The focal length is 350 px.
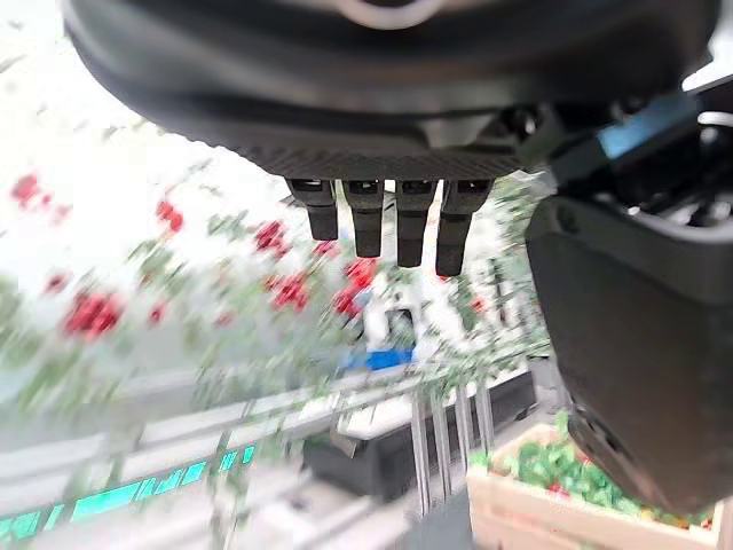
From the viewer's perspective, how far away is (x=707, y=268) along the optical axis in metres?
0.07

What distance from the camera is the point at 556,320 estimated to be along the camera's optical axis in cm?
10.6

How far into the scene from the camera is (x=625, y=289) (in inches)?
3.09

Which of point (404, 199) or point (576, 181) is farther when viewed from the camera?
point (404, 199)

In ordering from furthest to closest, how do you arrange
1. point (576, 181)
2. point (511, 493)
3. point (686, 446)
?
point (511, 493), point (686, 446), point (576, 181)

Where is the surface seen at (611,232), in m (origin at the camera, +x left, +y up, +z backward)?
(-0.048, 0.012, -0.074)

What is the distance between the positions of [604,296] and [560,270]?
0.01 meters

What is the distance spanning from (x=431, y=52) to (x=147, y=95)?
4.3 cm

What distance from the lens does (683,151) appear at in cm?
7.0

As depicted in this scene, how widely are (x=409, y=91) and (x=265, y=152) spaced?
0.098 feet

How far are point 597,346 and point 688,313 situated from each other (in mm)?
27

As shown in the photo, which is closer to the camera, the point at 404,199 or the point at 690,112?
the point at 690,112

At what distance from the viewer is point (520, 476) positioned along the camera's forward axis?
72.6cm

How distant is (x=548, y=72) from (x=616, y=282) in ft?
0.17

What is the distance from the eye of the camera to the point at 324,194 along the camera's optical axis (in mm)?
119

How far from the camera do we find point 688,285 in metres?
0.07

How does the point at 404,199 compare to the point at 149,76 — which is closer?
the point at 149,76

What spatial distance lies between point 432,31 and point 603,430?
0.13 m

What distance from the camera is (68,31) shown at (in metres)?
0.04

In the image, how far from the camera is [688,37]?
0.05 meters

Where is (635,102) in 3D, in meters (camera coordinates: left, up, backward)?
(-0.038, 0.028, -0.053)

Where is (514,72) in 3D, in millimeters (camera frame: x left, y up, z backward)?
(-18, 30, -48)

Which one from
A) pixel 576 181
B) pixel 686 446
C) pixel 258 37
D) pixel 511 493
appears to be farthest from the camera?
pixel 511 493
